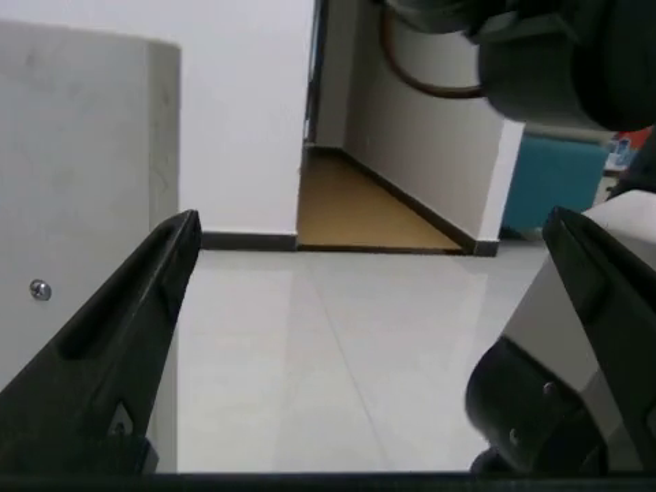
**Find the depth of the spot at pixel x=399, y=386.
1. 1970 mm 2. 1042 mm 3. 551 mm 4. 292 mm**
2

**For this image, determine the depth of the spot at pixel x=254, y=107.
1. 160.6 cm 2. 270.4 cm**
1

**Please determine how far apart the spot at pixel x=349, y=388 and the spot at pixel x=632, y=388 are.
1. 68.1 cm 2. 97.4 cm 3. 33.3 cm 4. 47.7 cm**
2

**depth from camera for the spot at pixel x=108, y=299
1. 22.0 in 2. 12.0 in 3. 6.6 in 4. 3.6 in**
4

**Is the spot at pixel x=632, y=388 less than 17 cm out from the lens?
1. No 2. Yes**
2

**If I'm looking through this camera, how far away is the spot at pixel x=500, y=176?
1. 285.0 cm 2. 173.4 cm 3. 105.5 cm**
2

